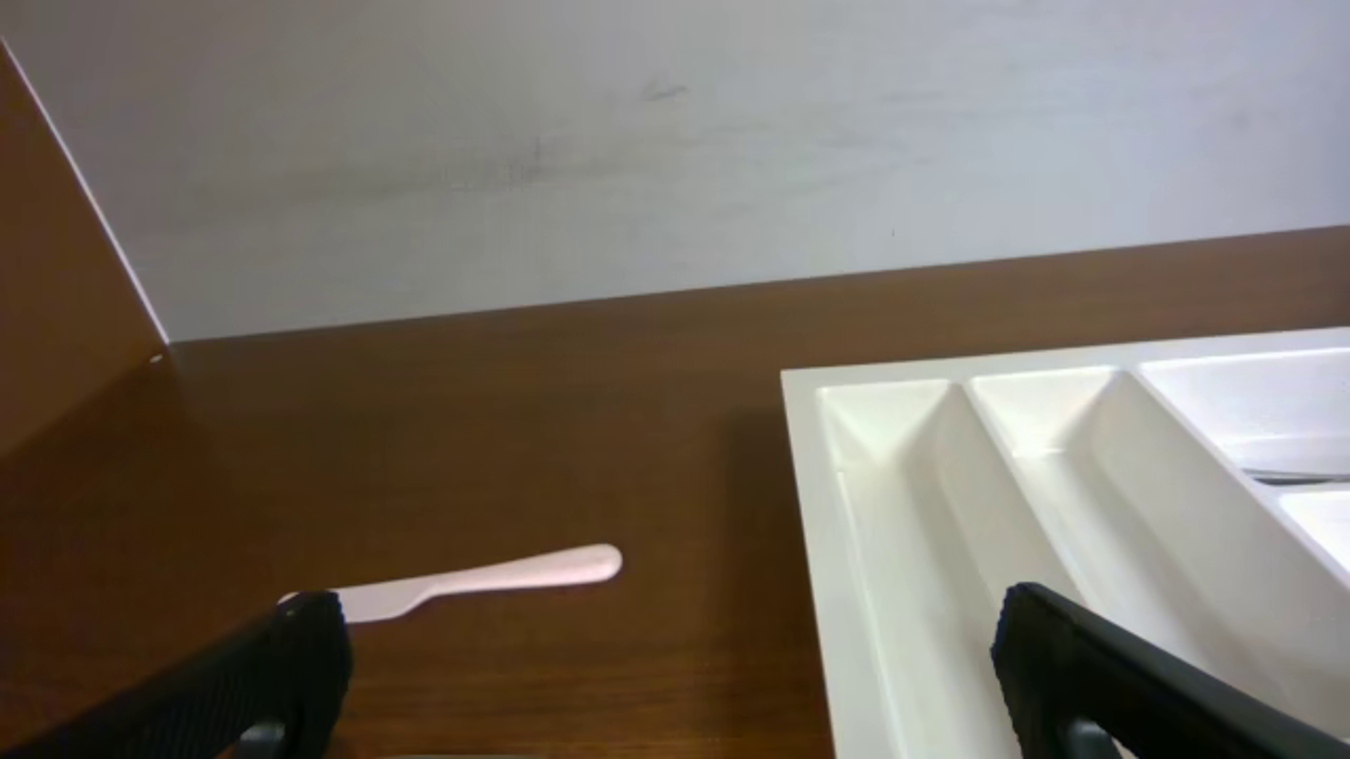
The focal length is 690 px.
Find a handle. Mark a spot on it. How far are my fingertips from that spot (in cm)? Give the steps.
Where the fingertips would meet: pixel (671, 623), depth ≈ 9.5 cm
Handle: pixel (579, 566), depth ≈ 33.2 cm
Forward = object depth − fingertip depth = 33.2 − 9.5 = 23.7 cm
Right of the fingertips ≈ -4.7 cm
Down from the fingertips ≈ 5.6 cm
Total distance = √(forward² + right² + down²) = √(23.7² + (-4.7)² + 5.6²) = 24.8 cm
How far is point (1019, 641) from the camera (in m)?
0.090
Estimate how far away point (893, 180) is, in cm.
56.0
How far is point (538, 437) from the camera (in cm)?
43.6
